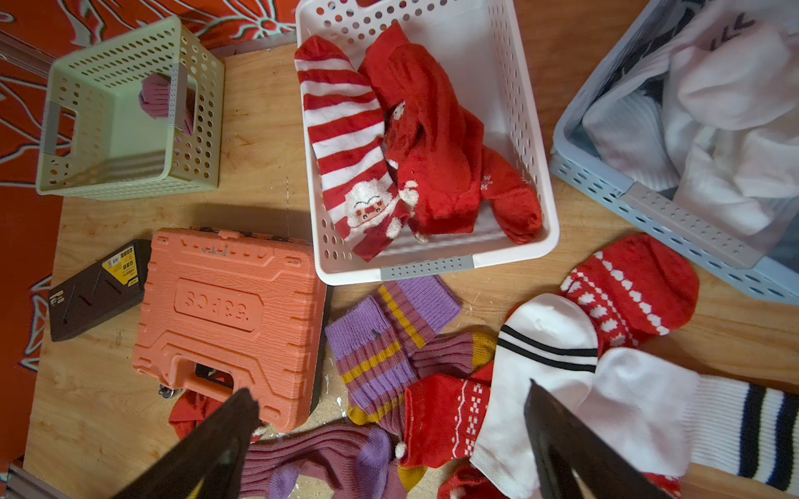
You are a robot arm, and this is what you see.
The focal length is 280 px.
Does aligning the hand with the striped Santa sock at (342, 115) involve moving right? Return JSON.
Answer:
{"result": false}
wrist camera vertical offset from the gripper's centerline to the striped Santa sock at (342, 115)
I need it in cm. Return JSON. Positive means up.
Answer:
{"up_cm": 6.9}
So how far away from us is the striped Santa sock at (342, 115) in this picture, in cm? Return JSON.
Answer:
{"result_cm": 28.2}
